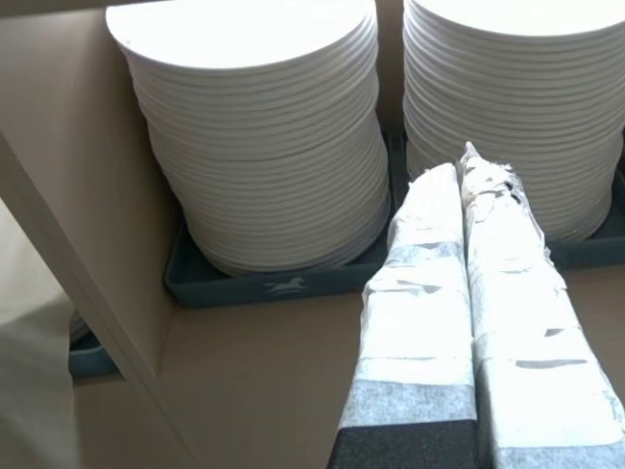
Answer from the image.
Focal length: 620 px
the white plate stacks @ x=532, y=85 camera range: 499 mm
excess range of the point at x=247, y=437 relative to the point at x=337, y=358: 94 mm
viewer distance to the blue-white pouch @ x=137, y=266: Not found
